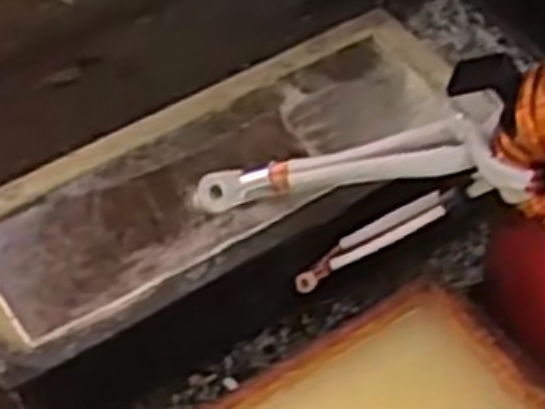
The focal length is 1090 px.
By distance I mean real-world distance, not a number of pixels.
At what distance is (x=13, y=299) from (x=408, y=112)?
27.4 cm

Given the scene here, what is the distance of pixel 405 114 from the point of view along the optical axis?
2.327ft

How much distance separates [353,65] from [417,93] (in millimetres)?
52

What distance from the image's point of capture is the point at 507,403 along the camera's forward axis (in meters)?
0.576

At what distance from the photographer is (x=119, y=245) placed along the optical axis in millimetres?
646

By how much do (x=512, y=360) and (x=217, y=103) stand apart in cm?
26.9

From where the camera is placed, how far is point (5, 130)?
858 mm

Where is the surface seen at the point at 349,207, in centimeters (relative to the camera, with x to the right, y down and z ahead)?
(4.5, 0.2, 63.4)

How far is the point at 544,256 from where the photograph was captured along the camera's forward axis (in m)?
0.591

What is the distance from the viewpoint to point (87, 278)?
2.069 ft

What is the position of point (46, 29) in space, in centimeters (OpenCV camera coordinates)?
(-18.7, -14.5, 93.2)

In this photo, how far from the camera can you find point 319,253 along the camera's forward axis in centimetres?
65.6

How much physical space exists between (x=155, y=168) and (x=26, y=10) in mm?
333

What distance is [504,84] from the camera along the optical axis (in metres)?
0.545

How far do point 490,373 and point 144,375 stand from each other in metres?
0.210

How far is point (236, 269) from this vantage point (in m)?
0.626

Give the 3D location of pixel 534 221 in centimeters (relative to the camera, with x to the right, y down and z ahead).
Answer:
(14.5, 0.9, 59.0)

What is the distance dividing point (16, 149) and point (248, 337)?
0.268 metres
